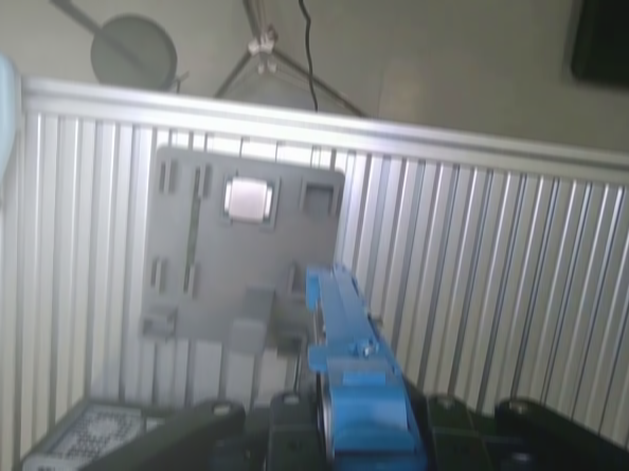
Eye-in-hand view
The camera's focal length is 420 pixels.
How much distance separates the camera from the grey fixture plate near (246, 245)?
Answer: 46.4 centimeters
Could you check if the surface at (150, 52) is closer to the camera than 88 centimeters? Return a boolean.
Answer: false
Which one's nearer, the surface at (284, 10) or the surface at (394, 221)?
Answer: the surface at (394, 221)
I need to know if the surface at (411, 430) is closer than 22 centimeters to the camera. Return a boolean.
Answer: true
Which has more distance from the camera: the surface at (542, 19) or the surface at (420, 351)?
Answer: the surface at (542, 19)
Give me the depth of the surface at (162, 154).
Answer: 44.7 centimeters
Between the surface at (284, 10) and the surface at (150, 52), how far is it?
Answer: 39.6 centimeters
